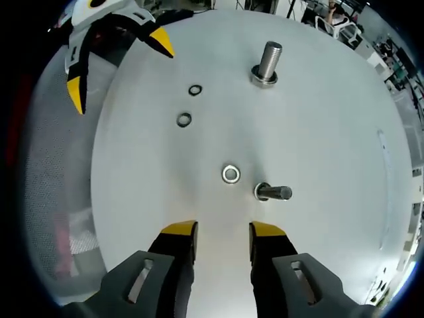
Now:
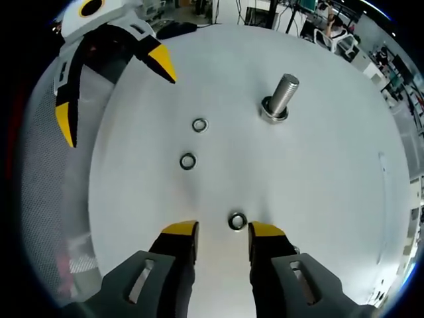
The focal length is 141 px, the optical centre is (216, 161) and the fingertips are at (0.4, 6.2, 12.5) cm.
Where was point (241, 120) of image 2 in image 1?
[233, 85]
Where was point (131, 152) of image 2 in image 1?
[133, 118]
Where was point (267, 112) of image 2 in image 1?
[257, 77]
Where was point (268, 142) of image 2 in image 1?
[259, 103]
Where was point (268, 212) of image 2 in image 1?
[260, 168]
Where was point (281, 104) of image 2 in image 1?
[269, 68]
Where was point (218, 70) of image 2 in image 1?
[213, 46]
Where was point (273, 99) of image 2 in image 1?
[261, 65]
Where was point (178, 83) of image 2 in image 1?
[176, 58]
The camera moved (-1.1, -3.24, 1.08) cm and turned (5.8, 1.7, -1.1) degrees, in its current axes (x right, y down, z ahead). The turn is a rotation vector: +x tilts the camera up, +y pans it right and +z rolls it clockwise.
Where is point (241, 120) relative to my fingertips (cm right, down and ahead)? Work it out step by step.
In image 1: (233, 85)
Lens distortion: too large to triangulate
Depth by eye ≈ 16.3 cm
Right of the camera ≈ 3.0 cm
Down from the camera ≈ -4.9 cm
From the fingertips = (right, down, depth) − fingertips = (3.0, -4.9, 16.3) − (0.4, 6.2, 12.5) = (2.6, -11.1, 3.8) cm
Between the fingers? no
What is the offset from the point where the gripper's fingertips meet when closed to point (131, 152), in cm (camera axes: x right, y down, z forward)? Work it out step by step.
In image 1: (133, 118)
Lens distortion: too large to triangulate
Depth by eye ≈ 15.1 cm
Right of the camera ≈ -10.4 cm
Down from the camera ≈ -1.2 cm
From the fingertips = (right, down, depth) − fingertips = (-10.4, -1.2, 15.1) − (0.4, 6.2, 12.5) = (-10.8, -7.4, 2.6) cm
Between the fingers? no
